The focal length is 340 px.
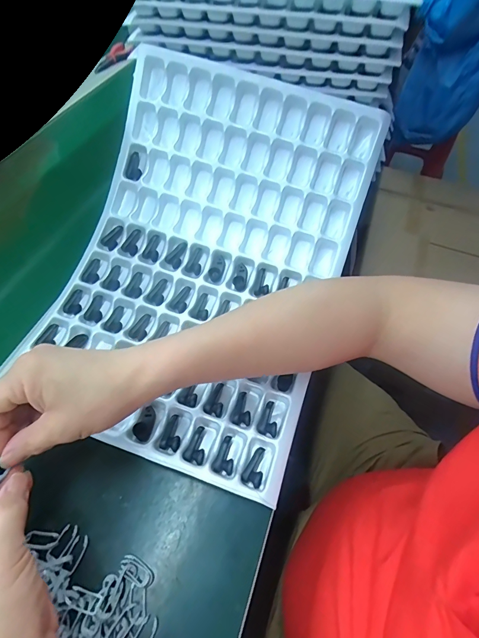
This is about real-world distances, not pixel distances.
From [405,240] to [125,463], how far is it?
114.5 centimetres

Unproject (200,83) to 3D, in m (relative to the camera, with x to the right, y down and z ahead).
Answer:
(-0.049, -0.293, 0.419)

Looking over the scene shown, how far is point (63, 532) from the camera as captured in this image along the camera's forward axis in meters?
0.301

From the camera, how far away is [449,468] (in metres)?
0.272

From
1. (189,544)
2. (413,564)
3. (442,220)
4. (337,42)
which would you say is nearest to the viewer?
(413,564)

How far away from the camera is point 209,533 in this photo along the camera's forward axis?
0.309m

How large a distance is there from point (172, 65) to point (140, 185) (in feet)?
0.484

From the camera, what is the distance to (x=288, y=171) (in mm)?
428

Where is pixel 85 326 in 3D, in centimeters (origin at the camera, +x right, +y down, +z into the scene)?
(-18.7, 0.9, 40.7)

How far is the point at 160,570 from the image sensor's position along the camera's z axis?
0.292 meters

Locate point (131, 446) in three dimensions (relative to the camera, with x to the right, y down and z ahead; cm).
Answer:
(-10.7, 12.6, 33.2)

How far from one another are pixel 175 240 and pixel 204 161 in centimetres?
10.8

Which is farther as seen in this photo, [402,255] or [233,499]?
[402,255]

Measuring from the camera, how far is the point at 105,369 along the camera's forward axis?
26.1 centimetres

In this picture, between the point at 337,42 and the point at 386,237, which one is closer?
the point at 337,42

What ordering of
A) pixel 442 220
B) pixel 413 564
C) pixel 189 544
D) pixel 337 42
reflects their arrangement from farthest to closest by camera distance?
pixel 442 220
pixel 337 42
pixel 189 544
pixel 413 564

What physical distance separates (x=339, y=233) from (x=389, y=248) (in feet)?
2.848

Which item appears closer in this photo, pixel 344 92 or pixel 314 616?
pixel 314 616

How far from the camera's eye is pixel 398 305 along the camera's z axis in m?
0.311

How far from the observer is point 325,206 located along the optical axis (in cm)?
42.4

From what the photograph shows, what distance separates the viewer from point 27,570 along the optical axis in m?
0.214

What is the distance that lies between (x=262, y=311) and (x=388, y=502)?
0.764 ft

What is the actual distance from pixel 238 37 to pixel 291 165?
0.154 metres
